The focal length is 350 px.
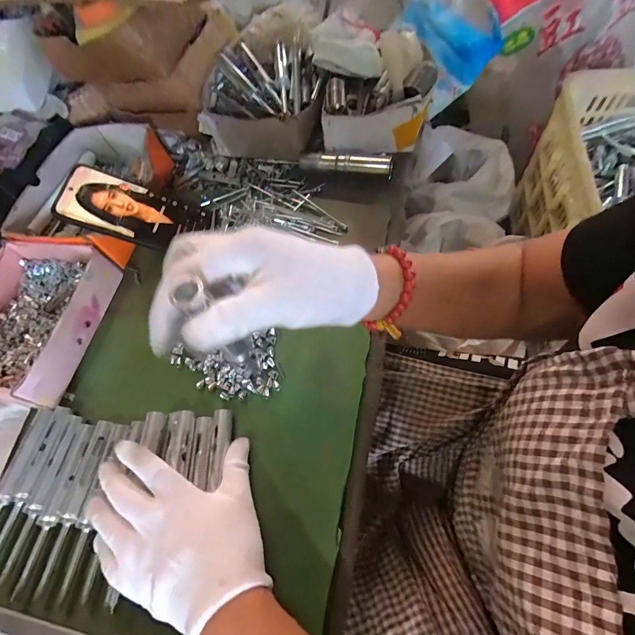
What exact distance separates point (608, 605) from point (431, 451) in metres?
0.29

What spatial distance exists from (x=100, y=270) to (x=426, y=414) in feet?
1.42

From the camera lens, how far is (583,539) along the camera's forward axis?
175mm

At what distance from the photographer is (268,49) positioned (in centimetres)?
46.3

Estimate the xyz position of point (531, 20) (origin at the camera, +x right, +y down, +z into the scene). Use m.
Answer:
(0.459, -0.638, 0.743)

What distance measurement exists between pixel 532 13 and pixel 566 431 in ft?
3.13

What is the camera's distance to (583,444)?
181 mm

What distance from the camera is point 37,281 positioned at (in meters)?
0.42

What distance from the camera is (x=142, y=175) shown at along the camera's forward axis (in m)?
0.42

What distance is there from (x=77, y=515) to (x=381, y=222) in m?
0.43

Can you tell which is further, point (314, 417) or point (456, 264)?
point (314, 417)

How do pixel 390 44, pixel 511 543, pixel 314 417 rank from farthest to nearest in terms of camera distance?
pixel 390 44
pixel 314 417
pixel 511 543

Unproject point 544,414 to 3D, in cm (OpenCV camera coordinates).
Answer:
(13.8, 5.9, 21.1)

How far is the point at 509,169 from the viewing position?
732 millimetres

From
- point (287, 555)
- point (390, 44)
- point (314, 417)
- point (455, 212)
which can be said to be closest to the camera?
point (287, 555)

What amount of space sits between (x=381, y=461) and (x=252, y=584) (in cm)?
27.5

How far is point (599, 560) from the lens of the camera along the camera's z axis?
16.8 centimetres

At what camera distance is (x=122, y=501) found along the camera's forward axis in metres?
0.28

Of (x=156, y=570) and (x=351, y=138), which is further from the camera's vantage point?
(x=351, y=138)

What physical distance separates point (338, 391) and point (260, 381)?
0.08 m

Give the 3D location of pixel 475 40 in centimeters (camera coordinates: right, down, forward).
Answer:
(27.1, -47.3, 59.2)

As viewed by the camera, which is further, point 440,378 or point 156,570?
point 440,378

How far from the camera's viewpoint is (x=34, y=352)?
1.287ft
